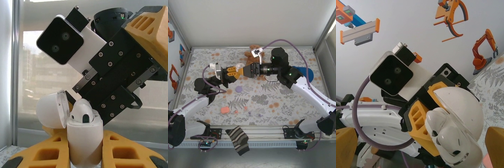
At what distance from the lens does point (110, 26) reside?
224 millimetres

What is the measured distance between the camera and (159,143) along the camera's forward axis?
0.788 meters

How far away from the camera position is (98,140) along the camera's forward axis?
77 millimetres

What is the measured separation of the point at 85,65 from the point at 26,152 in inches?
5.20

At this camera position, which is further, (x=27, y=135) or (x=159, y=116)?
(x=27, y=135)

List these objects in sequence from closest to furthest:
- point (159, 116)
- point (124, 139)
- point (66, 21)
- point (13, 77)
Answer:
point (124, 139) < point (66, 21) < point (159, 116) < point (13, 77)

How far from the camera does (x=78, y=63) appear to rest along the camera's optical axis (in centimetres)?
18.4

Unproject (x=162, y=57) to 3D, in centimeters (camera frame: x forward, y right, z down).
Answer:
(9.2, 4.9, -1.6)

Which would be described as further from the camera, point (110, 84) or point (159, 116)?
point (159, 116)

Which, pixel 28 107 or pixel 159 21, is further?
pixel 28 107

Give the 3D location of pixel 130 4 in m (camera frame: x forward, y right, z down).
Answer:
(0.768, 0.240, -0.416)

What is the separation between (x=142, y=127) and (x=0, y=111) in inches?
30.61

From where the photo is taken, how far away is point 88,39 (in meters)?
0.173

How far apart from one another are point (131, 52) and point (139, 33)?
56 millimetres

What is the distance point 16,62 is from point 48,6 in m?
0.366

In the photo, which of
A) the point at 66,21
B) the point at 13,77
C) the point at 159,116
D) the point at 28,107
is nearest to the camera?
the point at 66,21

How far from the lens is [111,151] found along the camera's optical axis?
6.8cm

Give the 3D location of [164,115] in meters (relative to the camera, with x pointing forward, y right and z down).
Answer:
(0.784, 0.430, 0.168)

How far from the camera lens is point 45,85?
34.32 inches

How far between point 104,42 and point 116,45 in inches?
0.87

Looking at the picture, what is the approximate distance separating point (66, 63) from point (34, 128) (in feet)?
2.766

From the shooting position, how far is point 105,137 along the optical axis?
0.081m

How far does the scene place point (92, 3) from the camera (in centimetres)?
79.7
